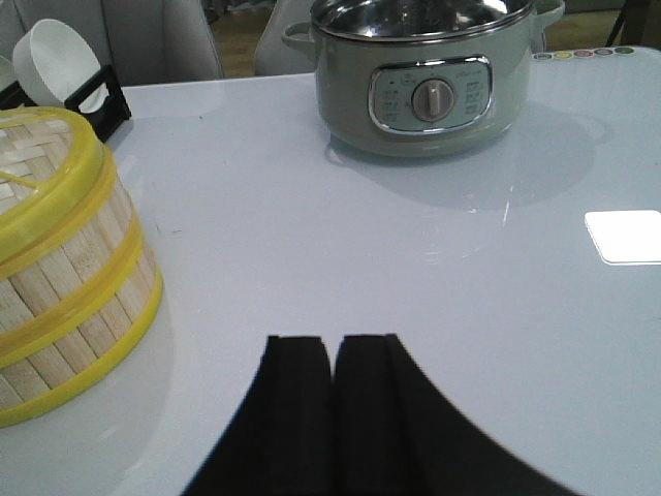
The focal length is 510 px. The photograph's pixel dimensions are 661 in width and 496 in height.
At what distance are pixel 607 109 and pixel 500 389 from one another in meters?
0.44

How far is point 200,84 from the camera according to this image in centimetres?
82.2

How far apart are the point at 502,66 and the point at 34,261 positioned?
1.445ft

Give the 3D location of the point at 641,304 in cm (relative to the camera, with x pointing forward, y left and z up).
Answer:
(38.1, -23.4, -5.1)

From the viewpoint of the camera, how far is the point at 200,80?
2.867 ft

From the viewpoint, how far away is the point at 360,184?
0.55 m

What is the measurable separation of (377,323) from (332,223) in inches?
5.46

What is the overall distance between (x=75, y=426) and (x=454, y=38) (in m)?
0.44

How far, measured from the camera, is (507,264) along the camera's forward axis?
1.412 feet

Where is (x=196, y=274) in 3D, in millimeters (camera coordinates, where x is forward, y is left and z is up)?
(467, 120, -35)

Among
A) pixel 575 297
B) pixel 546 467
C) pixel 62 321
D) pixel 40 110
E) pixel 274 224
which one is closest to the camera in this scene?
pixel 546 467

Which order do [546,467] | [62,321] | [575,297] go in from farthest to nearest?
1. [575,297]
2. [62,321]
3. [546,467]

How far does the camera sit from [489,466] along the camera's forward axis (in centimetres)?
7.0

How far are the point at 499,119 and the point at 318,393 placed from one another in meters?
0.51

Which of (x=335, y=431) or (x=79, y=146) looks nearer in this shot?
(x=335, y=431)

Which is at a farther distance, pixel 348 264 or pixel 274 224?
pixel 274 224

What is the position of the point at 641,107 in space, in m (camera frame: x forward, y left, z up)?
(0.611, -0.374, 0.153)

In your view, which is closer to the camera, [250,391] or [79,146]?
[250,391]

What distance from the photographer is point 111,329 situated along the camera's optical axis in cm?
38.4

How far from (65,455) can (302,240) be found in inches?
9.97

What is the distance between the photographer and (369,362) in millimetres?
102

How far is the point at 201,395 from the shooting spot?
0.36 meters

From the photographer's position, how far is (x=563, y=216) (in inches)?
18.58
